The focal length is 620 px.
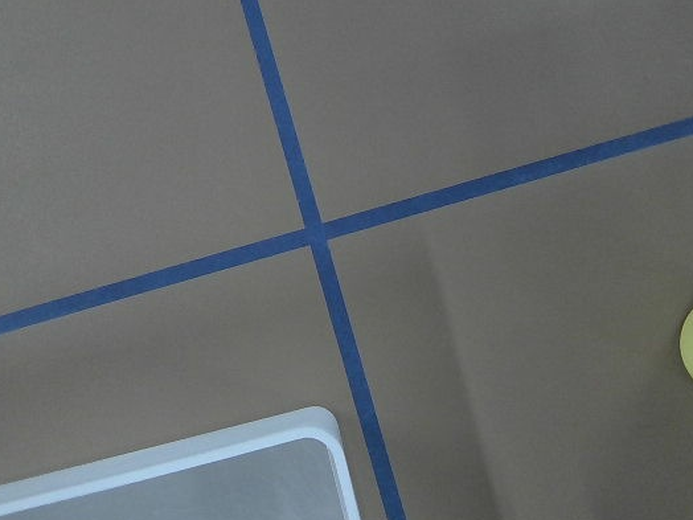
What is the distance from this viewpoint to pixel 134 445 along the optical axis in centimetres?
34.4

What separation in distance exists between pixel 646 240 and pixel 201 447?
0.259 meters

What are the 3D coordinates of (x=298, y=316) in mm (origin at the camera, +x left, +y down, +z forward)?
(27, 32, 345)

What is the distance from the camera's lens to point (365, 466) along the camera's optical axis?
0.340m

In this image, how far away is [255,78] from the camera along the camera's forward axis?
0.352 metres

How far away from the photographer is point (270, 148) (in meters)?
0.350

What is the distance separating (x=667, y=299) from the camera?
1.118 feet

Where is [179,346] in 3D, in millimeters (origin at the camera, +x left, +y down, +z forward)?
(94, 48, 345)

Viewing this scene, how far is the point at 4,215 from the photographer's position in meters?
0.351

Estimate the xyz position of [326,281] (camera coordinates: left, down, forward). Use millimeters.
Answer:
(12, 12, 345)

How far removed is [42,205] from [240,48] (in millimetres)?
144

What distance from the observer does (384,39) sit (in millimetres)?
351

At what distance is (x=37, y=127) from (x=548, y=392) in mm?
325

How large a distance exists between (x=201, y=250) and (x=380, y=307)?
0.347 feet

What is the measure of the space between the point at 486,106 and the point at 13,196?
10.79 inches

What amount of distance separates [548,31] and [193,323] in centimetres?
26.0

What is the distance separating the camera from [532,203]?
13.57 inches

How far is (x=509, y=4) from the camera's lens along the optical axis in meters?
0.350
